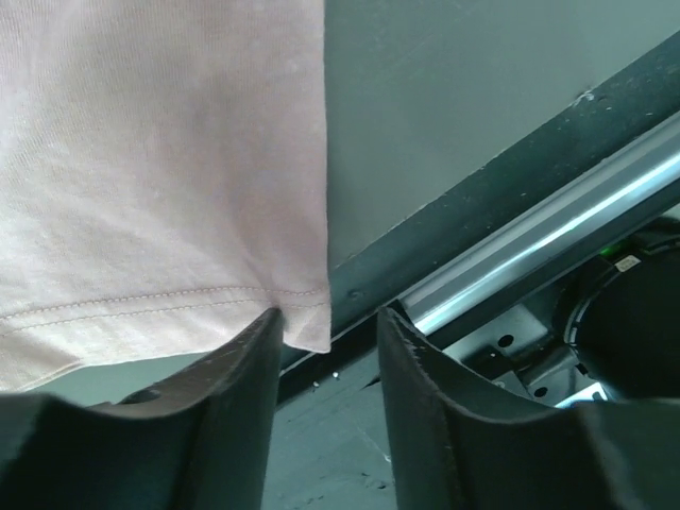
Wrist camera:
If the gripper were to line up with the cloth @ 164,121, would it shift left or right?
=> Confirmed: left.
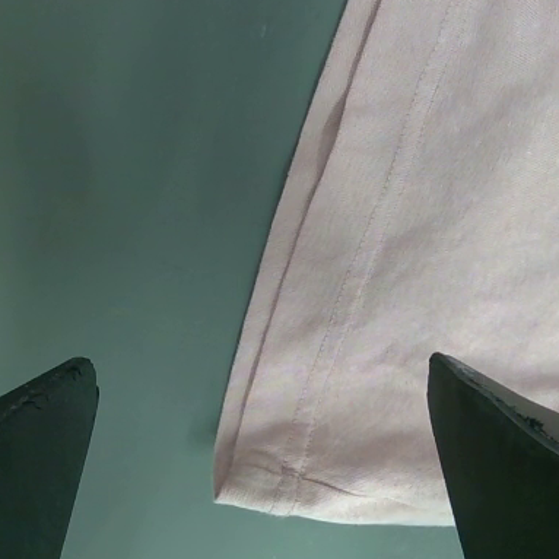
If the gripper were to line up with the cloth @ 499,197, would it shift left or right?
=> Confirmed: right.
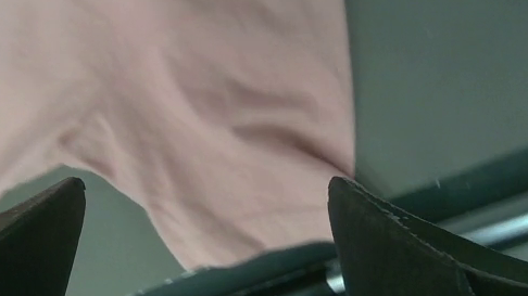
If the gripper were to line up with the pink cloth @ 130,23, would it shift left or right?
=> Confirmed: left.
